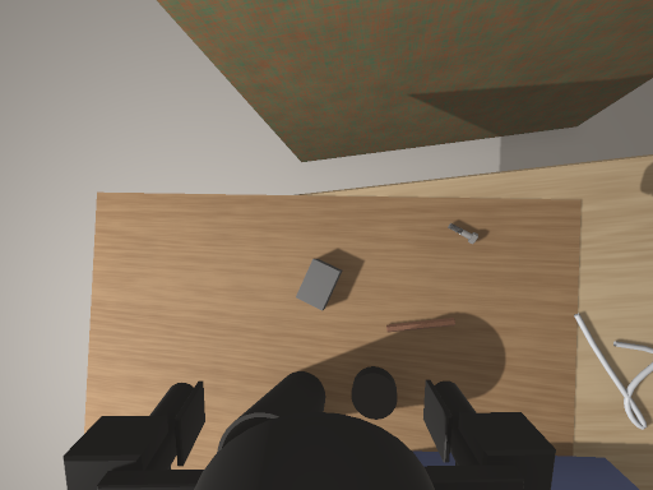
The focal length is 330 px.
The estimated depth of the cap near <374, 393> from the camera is 0.312 m.
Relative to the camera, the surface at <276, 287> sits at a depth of 0.350 m.
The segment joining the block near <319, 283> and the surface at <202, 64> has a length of 1.384 m.
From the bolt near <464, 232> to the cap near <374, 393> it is 0.174 m.
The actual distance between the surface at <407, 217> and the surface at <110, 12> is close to 1.789 m.
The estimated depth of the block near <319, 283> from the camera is 0.323 m.
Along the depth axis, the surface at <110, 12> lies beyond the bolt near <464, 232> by 1.118 m.
